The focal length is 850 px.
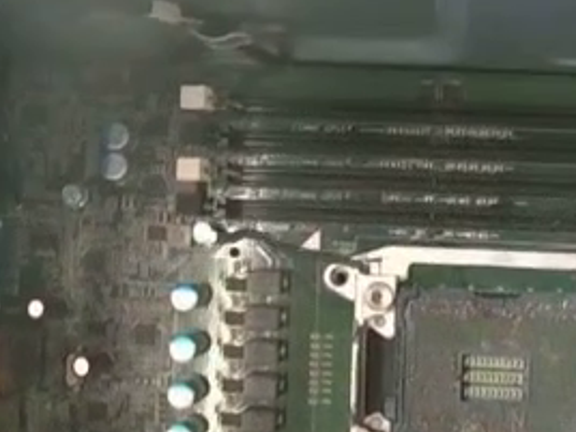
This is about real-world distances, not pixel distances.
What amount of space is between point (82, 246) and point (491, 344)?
0.128 meters

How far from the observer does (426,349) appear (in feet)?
0.816

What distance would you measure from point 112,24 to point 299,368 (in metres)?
0.110

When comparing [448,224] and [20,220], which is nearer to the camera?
[448,224]

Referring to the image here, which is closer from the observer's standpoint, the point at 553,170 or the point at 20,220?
the point at 553,170

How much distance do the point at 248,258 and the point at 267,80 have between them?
2.13 inches

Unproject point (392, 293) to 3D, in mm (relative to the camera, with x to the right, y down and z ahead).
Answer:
(31, 23, 248)

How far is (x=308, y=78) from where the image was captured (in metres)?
0.262

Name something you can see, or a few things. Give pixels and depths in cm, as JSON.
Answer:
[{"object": "open socket", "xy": [495, 364], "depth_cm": 24.5}]

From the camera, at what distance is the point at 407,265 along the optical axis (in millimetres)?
252

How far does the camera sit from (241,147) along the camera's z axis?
0.262 metres

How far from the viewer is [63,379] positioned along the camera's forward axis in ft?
0.898

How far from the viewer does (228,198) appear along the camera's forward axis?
0.859 ft

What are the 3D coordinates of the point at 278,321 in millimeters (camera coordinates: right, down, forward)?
(-2, 31, 256)

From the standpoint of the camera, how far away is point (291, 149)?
26.1 centimetres

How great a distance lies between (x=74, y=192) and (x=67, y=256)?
20mm

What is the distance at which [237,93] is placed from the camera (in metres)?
0.263
